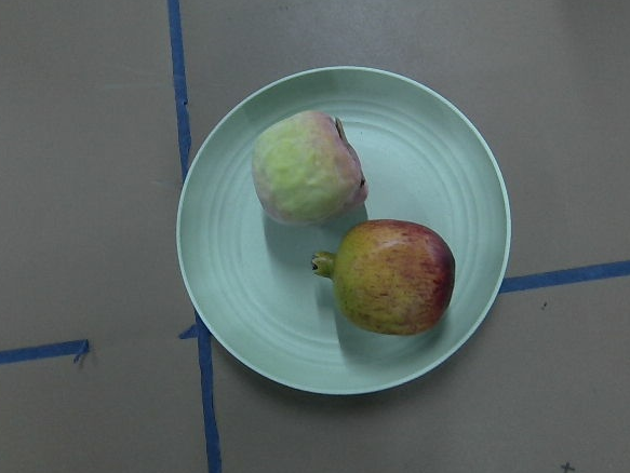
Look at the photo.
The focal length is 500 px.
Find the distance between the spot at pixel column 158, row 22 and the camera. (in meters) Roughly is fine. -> The depth of the spot at pixel column 158, row 22 is 0.41 m.
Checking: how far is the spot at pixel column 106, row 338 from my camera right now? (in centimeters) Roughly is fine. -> The distance from the camera to the spot at pixel column 106, row 338 is 38 cm.
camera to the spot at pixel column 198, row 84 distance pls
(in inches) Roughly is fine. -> In this image, the depth of the spot at pixel column 198, row 84 is roughly 16 in.
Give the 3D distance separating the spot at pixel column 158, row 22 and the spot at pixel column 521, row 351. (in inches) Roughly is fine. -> Measured point to point, the spot at pixel column 158, row 22 and the spot at pixel column 521, row 351 are 15 in apart.
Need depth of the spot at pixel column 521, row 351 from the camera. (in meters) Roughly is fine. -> The spot at pixel column 521, row 351 appears at a camera distance of 0.35 m.
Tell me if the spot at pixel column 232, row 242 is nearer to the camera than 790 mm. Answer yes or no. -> Yes.
